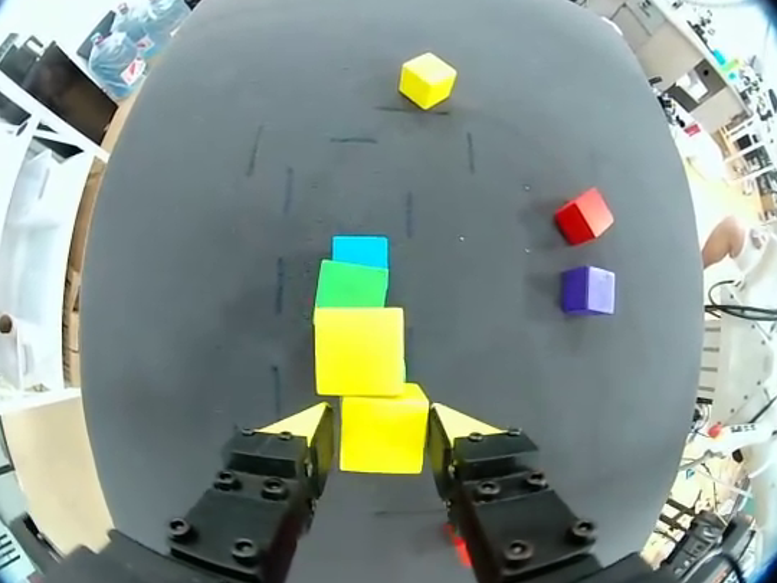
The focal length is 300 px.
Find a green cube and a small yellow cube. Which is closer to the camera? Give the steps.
Green cube: pixel (347, 285), depth ≈ 13.2 cm
Small yellow cube: pixel (357, 340), depth ≈ 10.2 cm
Depths: 10.2 < 13.2
Answer: small yellow cube
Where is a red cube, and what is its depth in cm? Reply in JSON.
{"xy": [584, 218], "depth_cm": 17.1}
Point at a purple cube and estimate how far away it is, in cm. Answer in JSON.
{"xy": [587, 287], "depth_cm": 16.8}
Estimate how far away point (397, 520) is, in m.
0.177
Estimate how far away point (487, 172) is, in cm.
20.3
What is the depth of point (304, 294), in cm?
19.0
